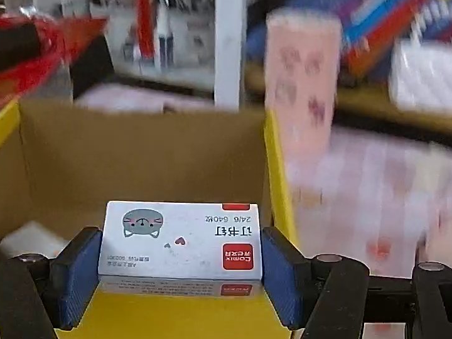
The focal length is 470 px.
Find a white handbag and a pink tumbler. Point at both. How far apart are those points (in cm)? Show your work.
White handbag: pixel (436, 78), depth: about 54.7 cm
Pink tumbler: pixel (304, 41), depth: about 48.5 cm
Gap across the image: about 20.6 cm
Depth gap = 54.7 - 48.5 = 6.2 cm
Distance = sqrt(gap across the image^2 + depth gap^2) = sqrt(20.6^2 + 6.2^2) = 21.5 cm
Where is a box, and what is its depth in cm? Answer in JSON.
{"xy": [49, 162], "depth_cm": 43.2}
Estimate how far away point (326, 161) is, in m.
0.537
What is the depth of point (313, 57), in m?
0.490
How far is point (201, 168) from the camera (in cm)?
41.8
